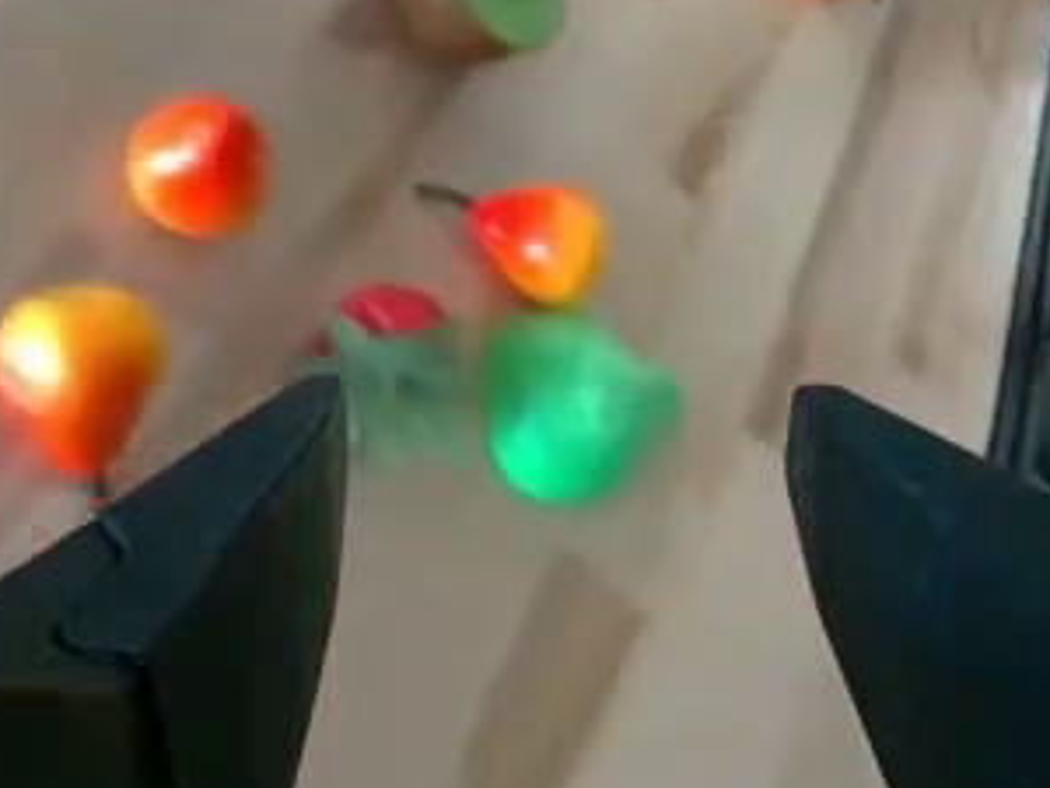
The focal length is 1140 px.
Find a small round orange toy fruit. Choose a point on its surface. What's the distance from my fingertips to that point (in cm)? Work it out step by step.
Where the fingertips would meet: at (563, 439), depth: about 11.0 cm
Small round orange toy fruit: at (197, 159), depth: about 23.4 cm
Forward = object depth - fingertip depth = 23.4 - 11.0 = 12.4 cm
Right of the fingertips: about -6.4 cm
Down from the fingertips: about -3.6 cm
Total distance = sqrt(forward^2 + right^2 + down^2) = sqrt(12.4^2 + (-6.4)^2 + (-3.6)^2) = 14.4 cm
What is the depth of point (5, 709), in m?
0.044
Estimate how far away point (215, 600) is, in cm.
6.8
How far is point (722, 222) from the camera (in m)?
0.358
